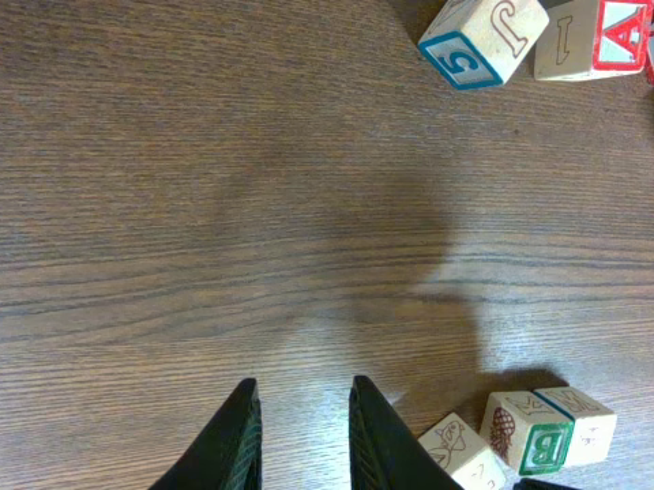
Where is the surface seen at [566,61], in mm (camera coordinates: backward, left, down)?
(-194, -104, -80)

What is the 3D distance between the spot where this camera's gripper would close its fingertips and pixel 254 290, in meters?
0.097

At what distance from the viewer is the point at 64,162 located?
15.2 cm

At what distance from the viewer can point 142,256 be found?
16.8 cm

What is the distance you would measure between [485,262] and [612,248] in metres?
0.088

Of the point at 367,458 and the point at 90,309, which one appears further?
the point at 90,309

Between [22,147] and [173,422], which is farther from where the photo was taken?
[173,422]

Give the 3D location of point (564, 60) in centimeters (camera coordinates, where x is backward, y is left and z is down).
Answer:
(-19.5, -10.3, -8.0)

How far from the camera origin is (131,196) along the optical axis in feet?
0.532

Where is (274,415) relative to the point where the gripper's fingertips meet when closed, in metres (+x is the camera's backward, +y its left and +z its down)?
(-0.109, 0.020, 0.045)

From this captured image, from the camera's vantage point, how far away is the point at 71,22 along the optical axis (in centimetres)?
14.4

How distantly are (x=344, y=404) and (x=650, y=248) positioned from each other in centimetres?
20.7

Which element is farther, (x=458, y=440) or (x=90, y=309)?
(x=458, y=440)

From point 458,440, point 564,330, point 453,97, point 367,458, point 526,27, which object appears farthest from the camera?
point 564,330

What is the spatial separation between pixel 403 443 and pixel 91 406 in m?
0.156

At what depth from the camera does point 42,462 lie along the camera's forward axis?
0.562ft

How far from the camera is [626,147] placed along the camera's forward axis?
0.800 ft

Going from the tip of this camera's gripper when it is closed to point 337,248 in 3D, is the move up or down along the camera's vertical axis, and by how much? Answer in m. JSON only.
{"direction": "up", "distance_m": 0.032}

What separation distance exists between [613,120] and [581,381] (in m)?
0.154

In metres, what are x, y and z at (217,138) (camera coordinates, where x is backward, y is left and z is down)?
(-0.168, 0.042, -0.041)

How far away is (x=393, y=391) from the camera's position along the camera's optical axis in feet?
0.738

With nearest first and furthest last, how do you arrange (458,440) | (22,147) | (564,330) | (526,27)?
(22,147)
(526,27)
(458,440)
(564,330)

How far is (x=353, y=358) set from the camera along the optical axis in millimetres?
212

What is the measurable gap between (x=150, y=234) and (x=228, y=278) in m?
0.035

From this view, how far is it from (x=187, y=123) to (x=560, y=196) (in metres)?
0.190

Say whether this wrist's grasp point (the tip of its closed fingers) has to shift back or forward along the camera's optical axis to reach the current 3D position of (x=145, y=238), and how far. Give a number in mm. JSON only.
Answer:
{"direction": "forward", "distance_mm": 72}

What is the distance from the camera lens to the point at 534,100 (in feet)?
0.708
